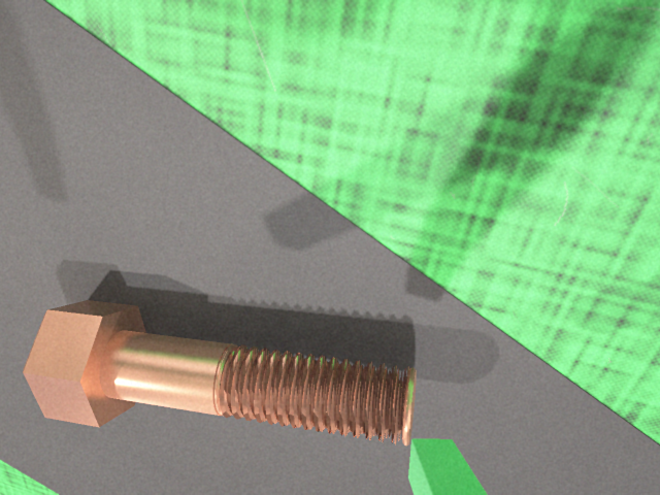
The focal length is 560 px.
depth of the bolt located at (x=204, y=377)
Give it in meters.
The depth is 0.145 m.
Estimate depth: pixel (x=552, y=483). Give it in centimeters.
17.1 cm from the camera.
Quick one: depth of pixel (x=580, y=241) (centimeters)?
12.7 cm, roughly.
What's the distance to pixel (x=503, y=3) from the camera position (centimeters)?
Pixel (x=503, y=3) sits about 10.3 cm away.
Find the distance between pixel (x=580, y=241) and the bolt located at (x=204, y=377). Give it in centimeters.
Straight line: 9.6 cm.
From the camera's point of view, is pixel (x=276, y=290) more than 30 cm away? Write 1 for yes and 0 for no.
0
